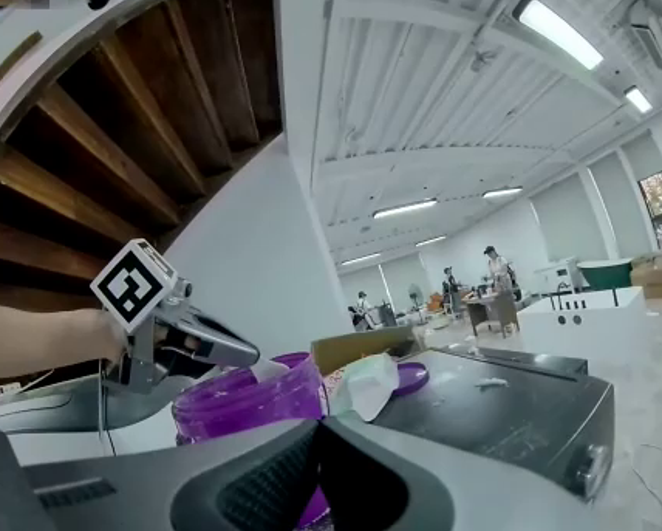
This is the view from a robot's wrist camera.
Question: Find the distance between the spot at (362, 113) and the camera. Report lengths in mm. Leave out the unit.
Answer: 1968

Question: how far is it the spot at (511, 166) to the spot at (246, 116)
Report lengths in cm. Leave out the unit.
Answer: 425.2

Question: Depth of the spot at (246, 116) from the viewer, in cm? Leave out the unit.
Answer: 140.1

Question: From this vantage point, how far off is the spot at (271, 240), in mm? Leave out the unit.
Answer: 1619

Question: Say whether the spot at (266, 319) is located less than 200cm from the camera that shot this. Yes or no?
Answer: Yes.

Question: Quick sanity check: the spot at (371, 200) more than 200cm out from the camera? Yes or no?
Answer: Yes.

